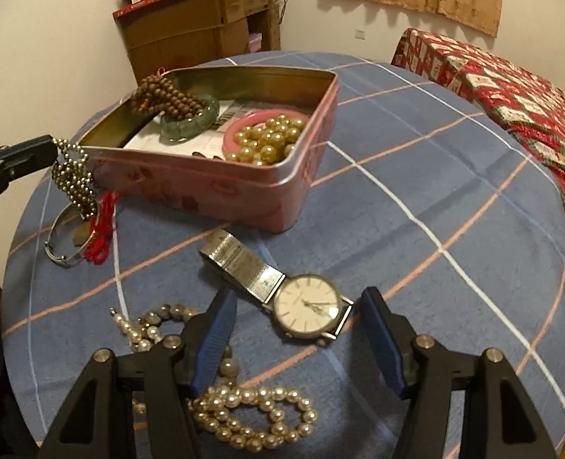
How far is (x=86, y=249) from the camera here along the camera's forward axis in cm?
14.5

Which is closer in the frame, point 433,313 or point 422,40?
point 433,313

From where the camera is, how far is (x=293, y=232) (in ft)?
0.49

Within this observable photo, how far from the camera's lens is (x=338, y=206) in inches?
6.24

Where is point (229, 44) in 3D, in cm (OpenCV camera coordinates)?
(-26.2, -87.1, 94.9)

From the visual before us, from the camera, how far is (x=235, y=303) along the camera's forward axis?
115mm

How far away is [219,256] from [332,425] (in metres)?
0.10

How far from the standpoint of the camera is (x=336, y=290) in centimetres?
11.5

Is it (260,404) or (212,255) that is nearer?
(260,404)

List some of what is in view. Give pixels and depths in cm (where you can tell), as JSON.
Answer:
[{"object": "pearl necklace", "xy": [244, 409]}, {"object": "silver wristwatch", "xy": [306, 305], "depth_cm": 11.3}, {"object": "blue plaid cloth", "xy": [426, 177], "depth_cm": 17.0}, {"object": "tin", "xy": [294, 189], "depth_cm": 13.0}]

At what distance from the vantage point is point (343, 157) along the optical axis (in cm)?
18.8

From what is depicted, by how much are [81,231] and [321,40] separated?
2.29 meters

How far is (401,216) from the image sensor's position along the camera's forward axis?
150 millimetres

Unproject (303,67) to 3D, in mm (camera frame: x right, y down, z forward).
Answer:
(27, -229, 306)

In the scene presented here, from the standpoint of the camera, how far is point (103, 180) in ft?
0.58

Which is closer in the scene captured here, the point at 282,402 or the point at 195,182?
the point at 282,402

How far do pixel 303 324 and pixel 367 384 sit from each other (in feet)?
0.14

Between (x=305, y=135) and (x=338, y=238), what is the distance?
6.1cm
